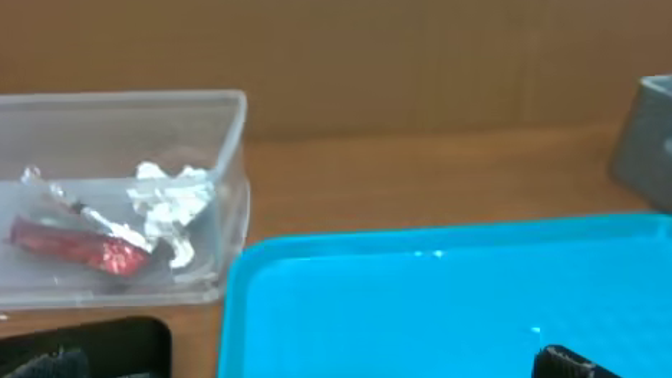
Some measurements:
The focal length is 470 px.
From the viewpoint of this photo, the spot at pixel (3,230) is 31.5 centimetres away.
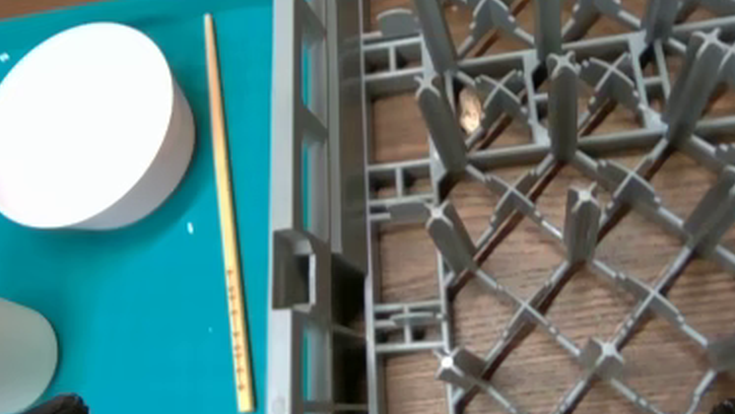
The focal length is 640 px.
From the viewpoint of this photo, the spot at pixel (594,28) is 32.9 centimetres away.
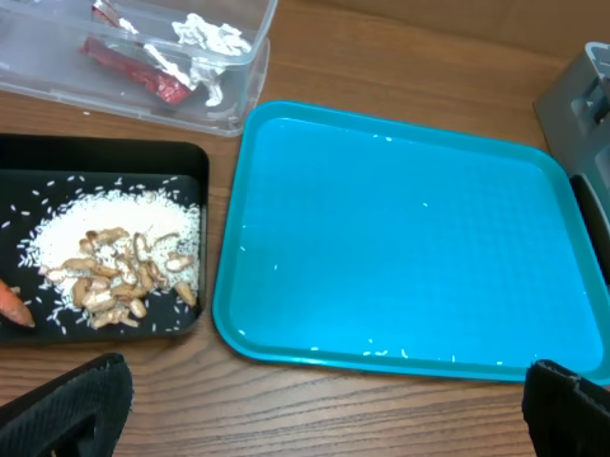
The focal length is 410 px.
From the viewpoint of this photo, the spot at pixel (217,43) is 47.5 centimetres away.
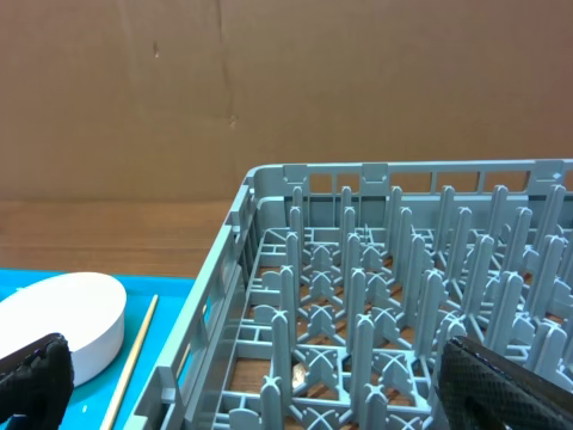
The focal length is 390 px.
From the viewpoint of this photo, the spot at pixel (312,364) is 28.8 centimetres away.
